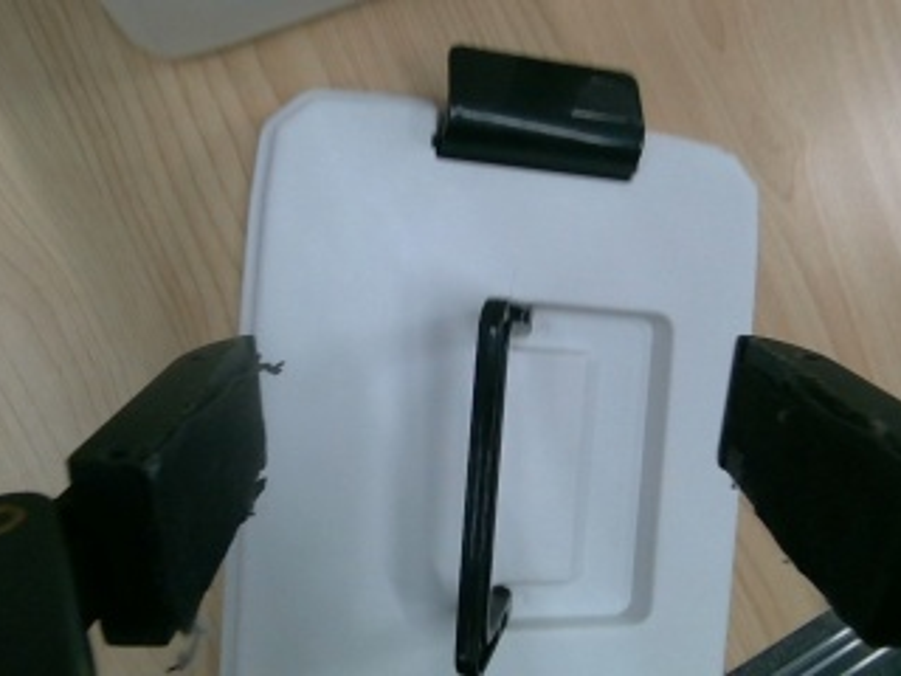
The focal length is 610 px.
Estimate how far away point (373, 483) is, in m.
0.196
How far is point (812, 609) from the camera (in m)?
0.259
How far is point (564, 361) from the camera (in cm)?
21.1
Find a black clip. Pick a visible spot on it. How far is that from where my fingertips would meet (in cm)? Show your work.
Where the fingertips would meet: at (492, 373), depth ≈ 11.2 cm
Black clip: at (539, 114), depth ≈ 19.0 cm
Ahead = object depth - fingertip depth = 19.0 - 11.2 = 7.8 cm
Right of the fingertips ≈ 2.1 cm
Down from the fingertips ≈ -7.6 cm
Distance = √(ahead² + right² + down²) = √(7.8² + 2.1² + (-7.6)²) = 11.1 cm
